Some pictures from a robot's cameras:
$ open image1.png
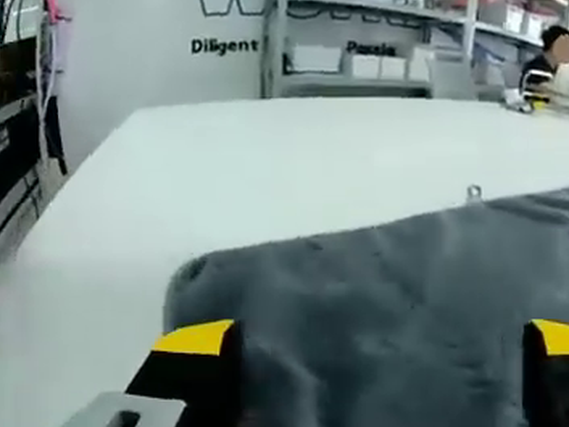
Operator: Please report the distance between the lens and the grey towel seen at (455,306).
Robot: approximately 22.2 centimeters
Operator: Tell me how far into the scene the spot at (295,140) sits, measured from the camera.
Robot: approximately 64.3 centimeters
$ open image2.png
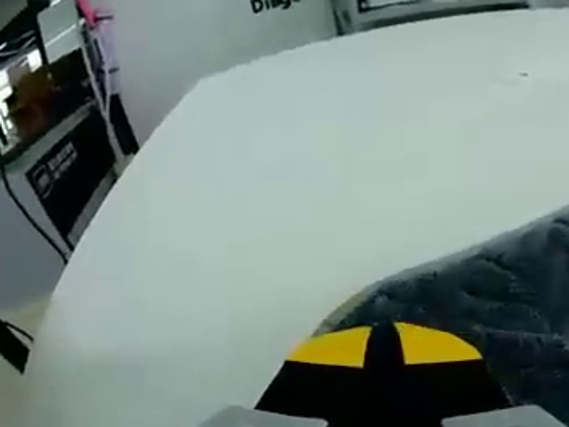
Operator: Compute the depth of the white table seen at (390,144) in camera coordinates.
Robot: approximately 24.5 centimeters
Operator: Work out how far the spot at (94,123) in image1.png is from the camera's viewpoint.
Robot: approximately 235.1 centimeters
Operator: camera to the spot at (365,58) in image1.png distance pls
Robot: approximately 242.3 centimeters
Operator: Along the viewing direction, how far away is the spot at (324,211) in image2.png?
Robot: approximately 20.3 centimeters
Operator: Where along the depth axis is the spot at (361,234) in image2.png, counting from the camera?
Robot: approximately 17.6 centimeters
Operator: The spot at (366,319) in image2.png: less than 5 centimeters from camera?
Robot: nope
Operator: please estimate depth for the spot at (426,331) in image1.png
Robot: approximately 20.6 centimeters
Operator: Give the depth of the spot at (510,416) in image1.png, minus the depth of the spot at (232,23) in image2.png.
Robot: -208.9 centimeters
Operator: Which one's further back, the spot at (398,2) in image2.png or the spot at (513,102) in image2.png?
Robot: the spot at (398,2) in image2.png
